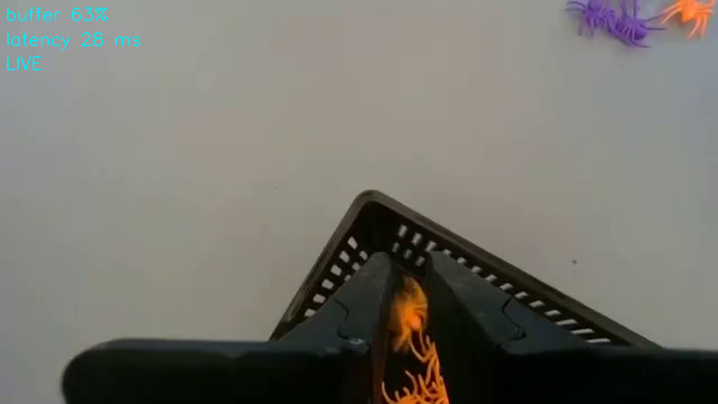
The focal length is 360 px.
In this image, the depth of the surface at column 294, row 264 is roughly 198 mm.
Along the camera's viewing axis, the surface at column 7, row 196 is 213 mm out.
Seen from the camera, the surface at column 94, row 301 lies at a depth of 196 mm.
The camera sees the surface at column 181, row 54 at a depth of 235 mm.
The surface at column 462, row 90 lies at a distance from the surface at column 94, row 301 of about 243 mm.
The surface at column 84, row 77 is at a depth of 233 mm.
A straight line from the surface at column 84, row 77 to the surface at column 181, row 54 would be 64 mm long.
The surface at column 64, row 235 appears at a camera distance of 206 mm.
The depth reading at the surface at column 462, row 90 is 223 mm.
